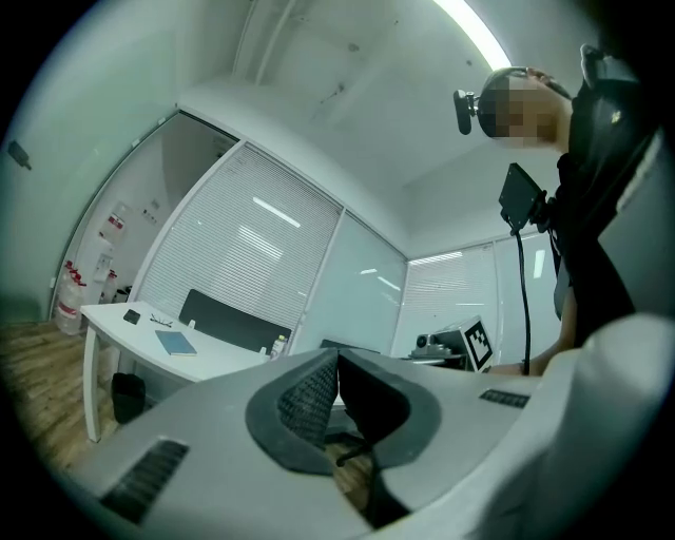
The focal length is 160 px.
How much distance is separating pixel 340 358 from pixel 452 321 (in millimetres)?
1965

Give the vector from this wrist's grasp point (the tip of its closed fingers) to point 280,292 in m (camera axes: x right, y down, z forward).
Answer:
(-0.450, 0.149, 1.124)

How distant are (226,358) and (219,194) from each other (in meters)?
1.25

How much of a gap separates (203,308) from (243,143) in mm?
1488

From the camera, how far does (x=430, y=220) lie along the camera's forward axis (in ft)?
7.32

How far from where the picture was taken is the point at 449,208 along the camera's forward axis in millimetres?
2045

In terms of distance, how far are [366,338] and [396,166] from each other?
2647mm

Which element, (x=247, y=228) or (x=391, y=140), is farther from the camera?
(x=391, y=140)

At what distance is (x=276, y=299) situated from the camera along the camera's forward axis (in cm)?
121.4

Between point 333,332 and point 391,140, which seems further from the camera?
point 391,140

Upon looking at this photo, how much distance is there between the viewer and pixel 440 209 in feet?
7.12

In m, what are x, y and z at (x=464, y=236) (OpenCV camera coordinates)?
(1.684, -0.401, 1.715)

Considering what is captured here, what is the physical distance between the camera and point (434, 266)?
1.96m

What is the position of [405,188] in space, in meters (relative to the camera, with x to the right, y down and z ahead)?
(1.303, -1.468, 2.621)

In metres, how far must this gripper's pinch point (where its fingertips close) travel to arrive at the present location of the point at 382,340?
1.95

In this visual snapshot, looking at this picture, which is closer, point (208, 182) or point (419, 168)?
point (208, 182)

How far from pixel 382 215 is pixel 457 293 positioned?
1377 millimetres

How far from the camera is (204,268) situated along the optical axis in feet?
3.12

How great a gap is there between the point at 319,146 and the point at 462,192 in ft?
7.27

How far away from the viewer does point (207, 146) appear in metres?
1.49

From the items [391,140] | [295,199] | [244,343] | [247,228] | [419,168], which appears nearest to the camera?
[244,343]

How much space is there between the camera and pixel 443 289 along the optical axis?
1.72 metres

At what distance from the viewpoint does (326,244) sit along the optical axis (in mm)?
1543

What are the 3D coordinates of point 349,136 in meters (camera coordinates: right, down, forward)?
(0.215, -1.920, 1.936)

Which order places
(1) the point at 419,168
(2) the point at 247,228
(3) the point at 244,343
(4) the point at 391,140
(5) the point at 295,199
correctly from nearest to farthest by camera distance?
(3) the point at 244,343
(2) the point at 247,228
(5) the point at 295,199
(4) the point at 391,140
(1) the point at 419,168

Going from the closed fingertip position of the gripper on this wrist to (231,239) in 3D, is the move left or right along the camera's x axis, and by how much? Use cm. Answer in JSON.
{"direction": "left", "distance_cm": 79.8}

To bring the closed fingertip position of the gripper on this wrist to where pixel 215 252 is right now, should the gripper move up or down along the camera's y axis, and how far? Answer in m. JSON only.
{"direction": "up", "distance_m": 0.164}
